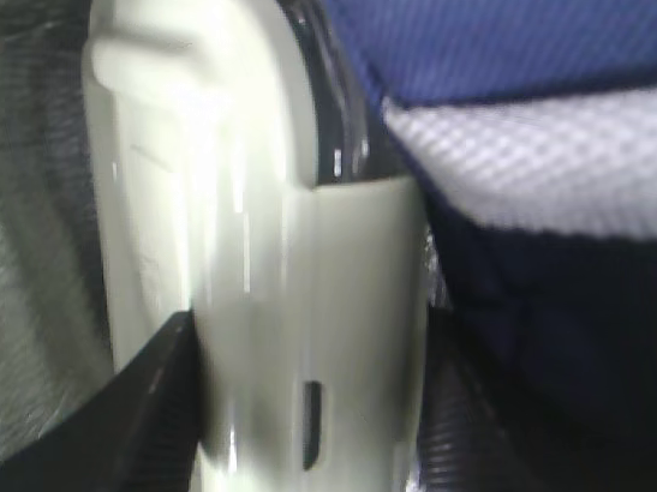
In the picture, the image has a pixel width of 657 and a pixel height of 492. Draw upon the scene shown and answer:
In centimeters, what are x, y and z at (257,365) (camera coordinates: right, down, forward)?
(-1.1, 1.9, 9.4)

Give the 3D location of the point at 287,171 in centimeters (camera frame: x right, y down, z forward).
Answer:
(-0.6, -1.1, 8.2)

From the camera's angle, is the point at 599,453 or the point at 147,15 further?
the point at 147,15

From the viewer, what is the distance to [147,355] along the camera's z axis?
97 millimetres

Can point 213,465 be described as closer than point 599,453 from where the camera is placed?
No

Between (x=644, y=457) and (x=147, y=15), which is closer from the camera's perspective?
(x=644, y=457)

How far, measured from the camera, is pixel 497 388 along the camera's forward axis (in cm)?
8.8

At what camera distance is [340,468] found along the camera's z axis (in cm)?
9.8

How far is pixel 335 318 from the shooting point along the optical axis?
0.088 metres

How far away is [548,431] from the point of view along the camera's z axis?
0.254 feet

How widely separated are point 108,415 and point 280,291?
2.9cm

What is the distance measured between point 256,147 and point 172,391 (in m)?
0.042

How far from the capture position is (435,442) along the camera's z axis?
108 mm

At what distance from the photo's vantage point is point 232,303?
94mm

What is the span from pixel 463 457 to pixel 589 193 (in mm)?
45

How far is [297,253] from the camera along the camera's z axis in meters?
0.085

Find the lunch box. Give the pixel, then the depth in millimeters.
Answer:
[252,250], 88 millimeters

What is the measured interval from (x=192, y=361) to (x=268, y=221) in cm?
3.5
